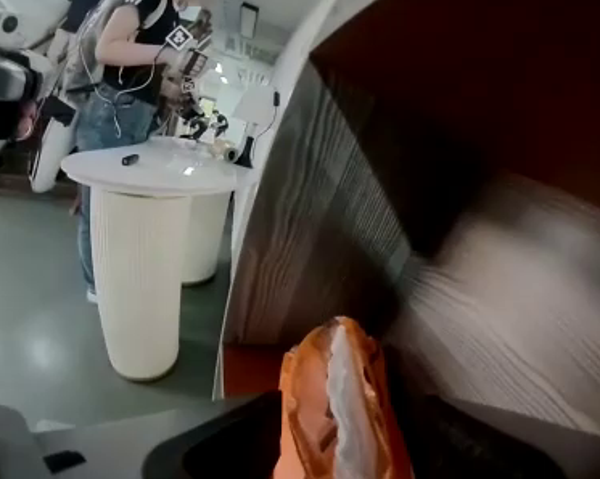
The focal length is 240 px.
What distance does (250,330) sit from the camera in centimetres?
19.3

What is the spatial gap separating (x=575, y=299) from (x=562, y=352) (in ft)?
0.097

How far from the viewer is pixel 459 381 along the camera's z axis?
0.121 meters

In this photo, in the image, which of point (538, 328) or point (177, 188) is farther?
point (177, 188)

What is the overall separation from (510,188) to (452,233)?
54 mm

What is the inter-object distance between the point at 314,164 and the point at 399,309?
5.49 inches

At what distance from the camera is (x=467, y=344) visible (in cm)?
12.5

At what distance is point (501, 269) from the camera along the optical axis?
118mm

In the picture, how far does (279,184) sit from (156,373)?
1.003m

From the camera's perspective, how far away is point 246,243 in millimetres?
166

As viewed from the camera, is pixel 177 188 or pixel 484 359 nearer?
pixel 484 359

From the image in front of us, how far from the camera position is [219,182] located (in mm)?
764

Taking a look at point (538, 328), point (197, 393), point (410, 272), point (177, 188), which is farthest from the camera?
point (197, 393)

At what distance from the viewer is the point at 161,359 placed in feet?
2.669

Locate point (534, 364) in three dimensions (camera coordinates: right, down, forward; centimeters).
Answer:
(12.6, 6.5, 8.1)

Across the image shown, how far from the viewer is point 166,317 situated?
2.574 feet

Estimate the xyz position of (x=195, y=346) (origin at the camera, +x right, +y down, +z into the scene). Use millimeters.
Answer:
(-493, 464, 1029)

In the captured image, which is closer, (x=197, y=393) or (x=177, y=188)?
(x=177, y=188)

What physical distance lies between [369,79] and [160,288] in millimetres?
801

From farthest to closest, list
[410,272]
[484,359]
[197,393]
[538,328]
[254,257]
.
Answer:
[197,393] > [410,272] > [254,257] > [484,359] > [538,328]

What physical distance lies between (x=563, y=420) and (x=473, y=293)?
96 millimetres

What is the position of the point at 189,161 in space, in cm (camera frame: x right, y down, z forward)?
(-40.8, -28.8, 88.6)

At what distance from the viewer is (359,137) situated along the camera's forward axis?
0.487 feet
